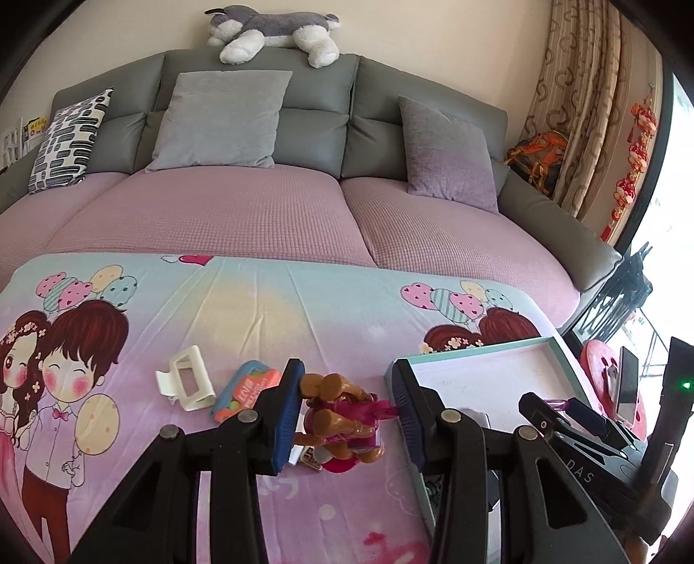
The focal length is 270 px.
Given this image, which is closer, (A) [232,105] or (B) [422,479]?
(B) [422,479]

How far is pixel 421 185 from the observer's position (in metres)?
0.748

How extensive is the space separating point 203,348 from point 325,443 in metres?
0.195

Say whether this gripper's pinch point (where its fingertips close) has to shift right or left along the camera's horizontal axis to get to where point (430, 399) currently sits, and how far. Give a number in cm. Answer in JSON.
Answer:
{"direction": "right", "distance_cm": 3.0}

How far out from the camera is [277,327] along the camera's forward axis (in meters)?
0.285

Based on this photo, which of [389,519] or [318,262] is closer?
[389,519]

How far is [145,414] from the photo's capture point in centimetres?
17.3

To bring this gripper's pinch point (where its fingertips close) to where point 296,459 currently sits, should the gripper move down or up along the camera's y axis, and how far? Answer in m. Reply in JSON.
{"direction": "down", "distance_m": 0.088}

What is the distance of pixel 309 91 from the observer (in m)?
0.720

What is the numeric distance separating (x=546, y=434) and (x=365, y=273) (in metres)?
0.319

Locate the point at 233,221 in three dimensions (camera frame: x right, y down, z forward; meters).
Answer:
(-0.204, -0.141, 0.438)

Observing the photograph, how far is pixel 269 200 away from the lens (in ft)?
1.708

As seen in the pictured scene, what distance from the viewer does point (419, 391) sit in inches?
3.47

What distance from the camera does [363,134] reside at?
0.810 m

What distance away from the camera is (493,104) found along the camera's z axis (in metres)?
1.002

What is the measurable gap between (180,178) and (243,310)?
0.505 meters

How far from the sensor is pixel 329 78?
722 mm

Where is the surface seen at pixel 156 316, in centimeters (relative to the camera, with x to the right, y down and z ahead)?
(-21.6, 2.0, 24.8)

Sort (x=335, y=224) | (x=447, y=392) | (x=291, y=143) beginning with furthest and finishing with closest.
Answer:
(x=291, y=143)
(x=335, y=224)
(x=447, y=392)

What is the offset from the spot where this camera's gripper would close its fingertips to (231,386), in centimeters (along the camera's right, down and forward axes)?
(-9.9, 4.1, 7.7)

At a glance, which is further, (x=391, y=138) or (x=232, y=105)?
(x=391, y=138)

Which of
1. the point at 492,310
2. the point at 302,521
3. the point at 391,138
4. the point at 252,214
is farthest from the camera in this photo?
the point at 391,138

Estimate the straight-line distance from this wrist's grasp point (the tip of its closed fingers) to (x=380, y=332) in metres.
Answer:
0.185

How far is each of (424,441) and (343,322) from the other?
24.6 centimetres

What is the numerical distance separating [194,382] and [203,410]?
1.04 inches

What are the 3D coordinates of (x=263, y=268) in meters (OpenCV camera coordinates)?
(-0.113, -0.042, 0.354)

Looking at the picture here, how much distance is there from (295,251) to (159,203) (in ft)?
1.102
